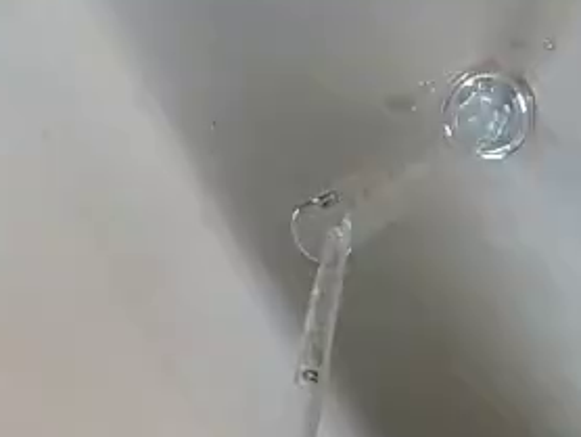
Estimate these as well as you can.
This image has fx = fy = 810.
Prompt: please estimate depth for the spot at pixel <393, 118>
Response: Approx. 57.1cm.

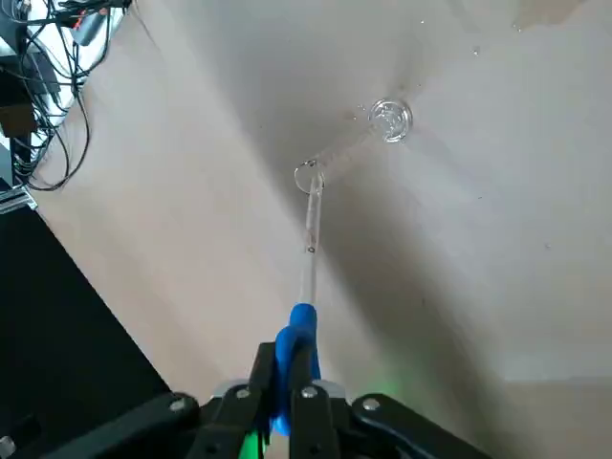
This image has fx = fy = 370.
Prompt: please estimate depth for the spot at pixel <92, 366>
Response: Approx. 115.8cm.

